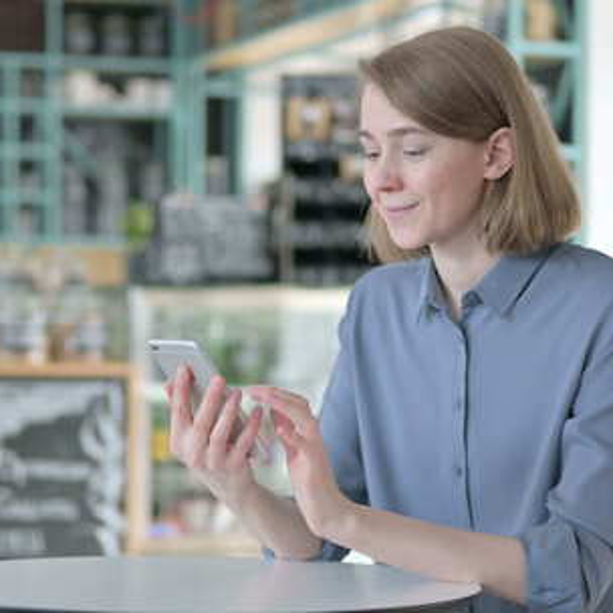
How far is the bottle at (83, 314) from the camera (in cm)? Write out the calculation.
Edge pixels: (80, 268), (74, 360)
True size ≈ 30.5 cm
Apparent size = √((80 − 74)² + (360 − 268)²) = 92 px
Focal length ≈ 1880 px
Distance from the camera = focal length × true size ÷ apparent size = 1880 × 30.5 ÷ 92 = 623.3 cm
